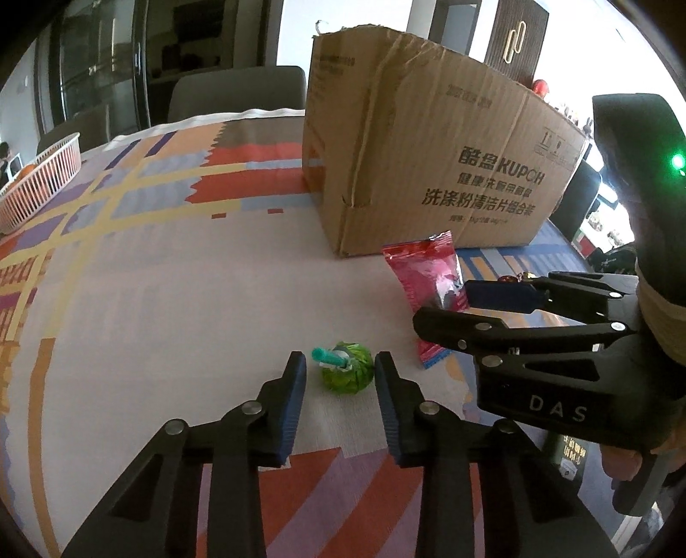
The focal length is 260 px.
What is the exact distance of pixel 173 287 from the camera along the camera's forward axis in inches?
5.77

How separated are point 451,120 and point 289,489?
0.196 metres

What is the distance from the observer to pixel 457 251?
20.8 centimetres

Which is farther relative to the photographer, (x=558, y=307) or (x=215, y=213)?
(x=215, y=213)

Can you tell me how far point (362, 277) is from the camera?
173 mm

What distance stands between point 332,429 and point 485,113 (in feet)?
0.607

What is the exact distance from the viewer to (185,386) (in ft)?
0.364

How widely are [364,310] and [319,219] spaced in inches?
3.62

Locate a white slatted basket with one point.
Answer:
(39, 180)

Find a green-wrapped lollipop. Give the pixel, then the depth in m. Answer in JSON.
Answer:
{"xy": [346, 368], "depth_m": 0.112}

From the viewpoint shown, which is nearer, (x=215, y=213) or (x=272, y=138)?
(x=215, y=213)

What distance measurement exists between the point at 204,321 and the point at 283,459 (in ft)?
0.326

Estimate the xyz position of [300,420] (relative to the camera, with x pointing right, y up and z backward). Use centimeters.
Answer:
(-1.8, -6.0, -11.1)

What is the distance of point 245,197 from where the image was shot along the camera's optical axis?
0.218m

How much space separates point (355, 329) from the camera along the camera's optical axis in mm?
148

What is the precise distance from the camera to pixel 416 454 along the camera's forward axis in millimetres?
62

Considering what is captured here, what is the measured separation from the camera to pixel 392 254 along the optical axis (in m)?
0.130

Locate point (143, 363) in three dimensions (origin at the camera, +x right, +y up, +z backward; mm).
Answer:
(-108, -40, -112)

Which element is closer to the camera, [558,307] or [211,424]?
[211,424]
